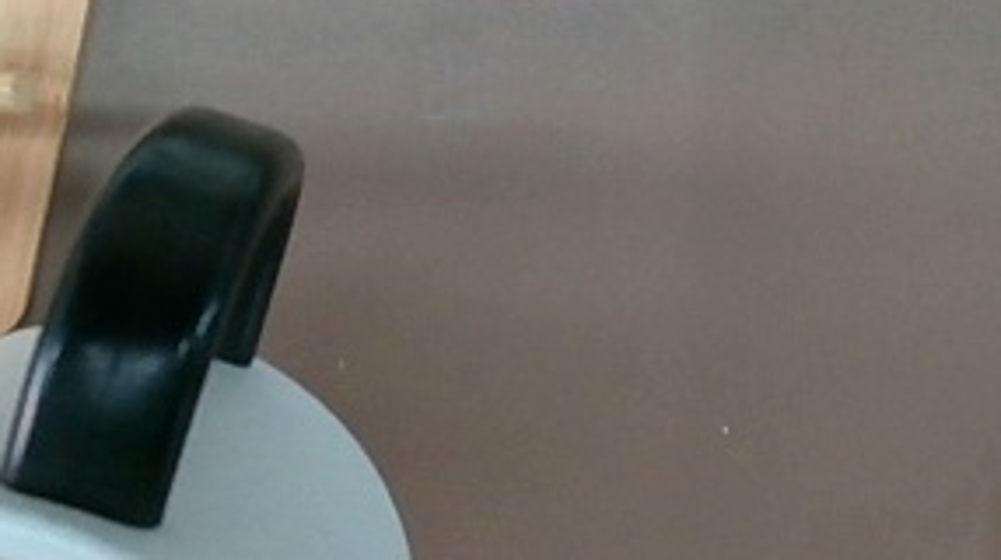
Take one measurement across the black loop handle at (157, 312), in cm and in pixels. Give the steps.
Real size: about 4.0 cm
Endpoints: (91, 512), (223, 117)
Size in pixels = sqrt((223 - 91)^2 + (512 - 117)^2) = 416 px
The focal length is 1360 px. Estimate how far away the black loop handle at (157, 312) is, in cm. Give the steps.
Depth = focal length * real size / size in pixels = 1360 * 4.0 / 416 = 13.1 cm
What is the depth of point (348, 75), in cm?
48.0
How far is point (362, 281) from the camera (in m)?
0.495
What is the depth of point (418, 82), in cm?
48.4
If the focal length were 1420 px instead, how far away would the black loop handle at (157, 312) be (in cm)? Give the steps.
Depth = focal length * real size / size in pixels = 1420 * 4.0 / 416 = 13.7 cm
